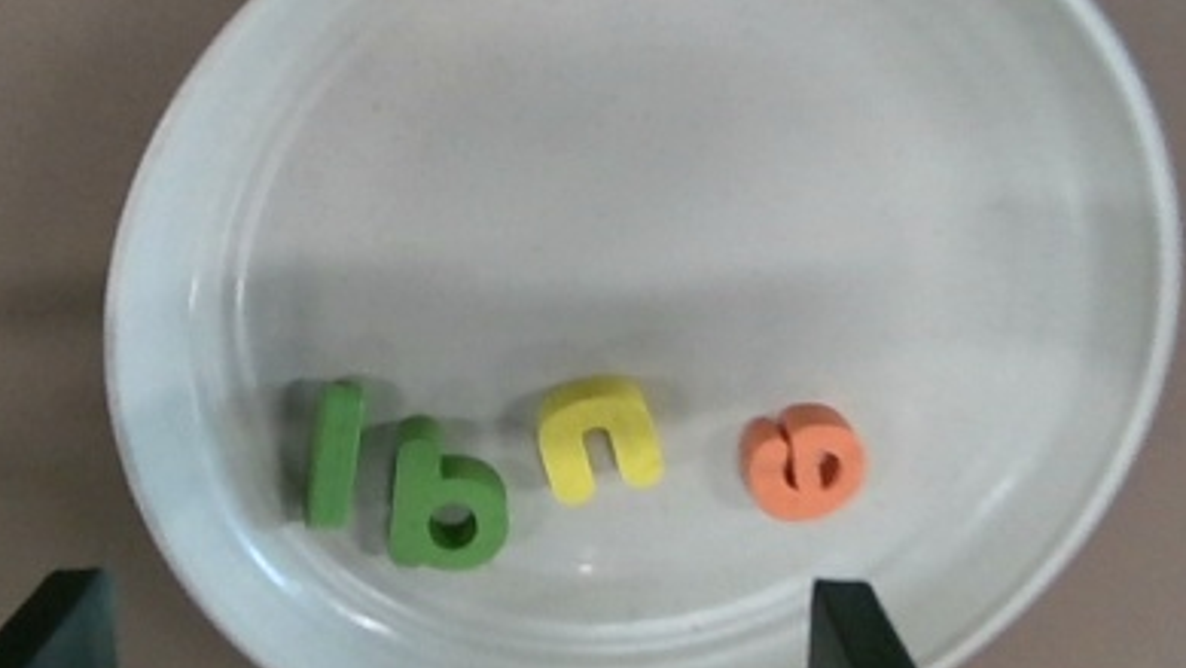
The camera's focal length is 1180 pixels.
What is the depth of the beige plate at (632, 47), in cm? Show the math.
Physical size: about 19.7 cm
Edge pixels: (153, 537), (1130, 58)
Size in the image = sqrt((1130 - 153)^2 + (537 - 58)^2) = 1088 px
Depth = focal length * physical size / size in the image = 1180 * 19.7 / 1088 = 21.4 cm
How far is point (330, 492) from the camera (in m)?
0.236
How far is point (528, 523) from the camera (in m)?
0.253
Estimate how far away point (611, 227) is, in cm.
23.2
